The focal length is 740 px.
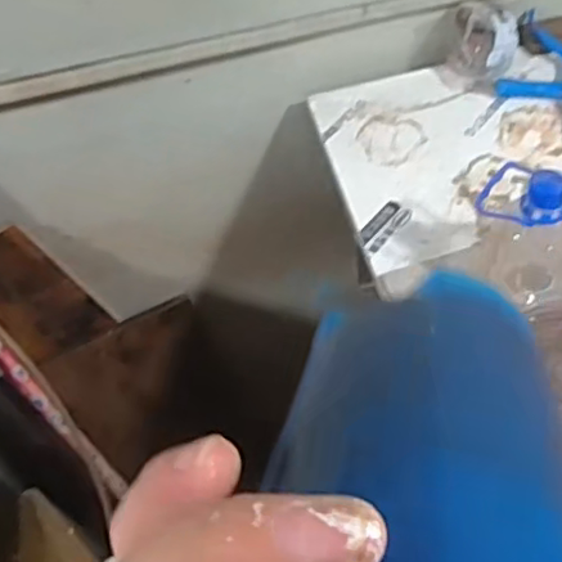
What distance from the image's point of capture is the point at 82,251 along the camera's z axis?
105.5 centimetres

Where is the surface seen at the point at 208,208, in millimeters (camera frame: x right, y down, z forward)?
(-98, -101, 1046)

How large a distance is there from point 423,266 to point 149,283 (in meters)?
0.52

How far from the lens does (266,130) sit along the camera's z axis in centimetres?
96.6

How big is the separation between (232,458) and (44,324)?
1001 mm

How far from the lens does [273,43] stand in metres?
0.83

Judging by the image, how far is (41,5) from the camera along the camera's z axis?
2.413 ft

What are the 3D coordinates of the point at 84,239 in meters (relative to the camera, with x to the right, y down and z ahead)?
(-0.265, -0.057, 1.044)

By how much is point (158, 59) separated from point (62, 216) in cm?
29.0

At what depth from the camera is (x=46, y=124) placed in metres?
0.92

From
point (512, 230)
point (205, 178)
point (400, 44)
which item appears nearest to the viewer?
point (512, 230)

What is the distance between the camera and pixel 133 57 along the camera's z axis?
0.81 meters

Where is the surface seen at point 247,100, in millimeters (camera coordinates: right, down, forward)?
(-40, -228, 940)

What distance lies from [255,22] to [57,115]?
0.895 feet

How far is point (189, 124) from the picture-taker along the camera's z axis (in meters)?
0.96

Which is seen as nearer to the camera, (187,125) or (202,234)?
(187,125)

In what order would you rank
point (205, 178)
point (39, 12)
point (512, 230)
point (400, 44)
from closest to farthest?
1. point (512, 230)
2. point (39, 12)
3. point (400, 44)
4. point (205, 178)

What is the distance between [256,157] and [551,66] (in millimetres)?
390

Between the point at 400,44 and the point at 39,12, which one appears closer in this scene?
the point at 39,12

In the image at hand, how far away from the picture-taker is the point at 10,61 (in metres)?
0.77

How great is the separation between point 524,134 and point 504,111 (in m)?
0.04

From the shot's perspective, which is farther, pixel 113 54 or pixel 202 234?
pixel 202 234

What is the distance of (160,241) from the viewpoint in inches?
42.24
